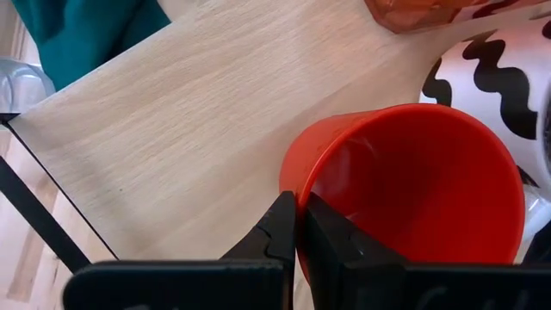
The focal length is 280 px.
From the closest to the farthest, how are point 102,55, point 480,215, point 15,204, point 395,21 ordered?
point 480,215 → point 15,204 → point 395,21 → point 102,55

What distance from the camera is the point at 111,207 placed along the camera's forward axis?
0.181 meters

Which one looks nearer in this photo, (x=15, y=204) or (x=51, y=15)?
(x=15, y=204)

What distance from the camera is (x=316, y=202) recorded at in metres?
0.092

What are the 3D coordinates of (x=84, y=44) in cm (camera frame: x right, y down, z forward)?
(-18.8, -11.1, 26.9)

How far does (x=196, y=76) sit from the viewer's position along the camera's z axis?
0.567ft

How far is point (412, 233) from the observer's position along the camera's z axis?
14.0 cm

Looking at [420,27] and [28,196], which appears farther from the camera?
[420,27]

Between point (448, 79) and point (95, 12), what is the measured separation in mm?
311

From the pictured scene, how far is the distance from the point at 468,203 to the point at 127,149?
0.621 ft

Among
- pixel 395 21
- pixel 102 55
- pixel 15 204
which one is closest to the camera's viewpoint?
pixel 15 204

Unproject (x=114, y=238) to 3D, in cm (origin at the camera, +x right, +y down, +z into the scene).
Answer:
(-10.8, 5.4, 18.4)

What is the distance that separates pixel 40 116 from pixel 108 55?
0.422ft

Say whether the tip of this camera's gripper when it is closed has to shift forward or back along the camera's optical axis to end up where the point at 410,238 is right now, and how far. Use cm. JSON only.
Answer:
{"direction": "forward", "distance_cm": 3.1}

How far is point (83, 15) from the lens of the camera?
0.268m

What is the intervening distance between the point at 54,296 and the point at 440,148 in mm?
422

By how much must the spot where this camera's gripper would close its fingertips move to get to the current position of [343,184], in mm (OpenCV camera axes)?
(31, -2, 64)

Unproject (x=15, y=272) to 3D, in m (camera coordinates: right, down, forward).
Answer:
(-0.296, 0.130, 0.312)

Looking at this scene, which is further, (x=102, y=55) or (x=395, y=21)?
(x=102, y=55)

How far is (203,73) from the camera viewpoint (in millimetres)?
173

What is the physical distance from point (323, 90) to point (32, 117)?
182 mm

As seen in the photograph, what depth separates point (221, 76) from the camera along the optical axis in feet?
0.575

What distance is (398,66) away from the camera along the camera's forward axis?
0.189 meters

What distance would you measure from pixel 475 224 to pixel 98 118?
0.689ft

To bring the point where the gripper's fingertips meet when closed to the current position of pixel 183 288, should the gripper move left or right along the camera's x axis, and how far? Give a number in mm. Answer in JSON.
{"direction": "left", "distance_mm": 22}

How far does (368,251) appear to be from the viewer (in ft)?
0.203

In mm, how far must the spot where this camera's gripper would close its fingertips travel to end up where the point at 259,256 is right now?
52
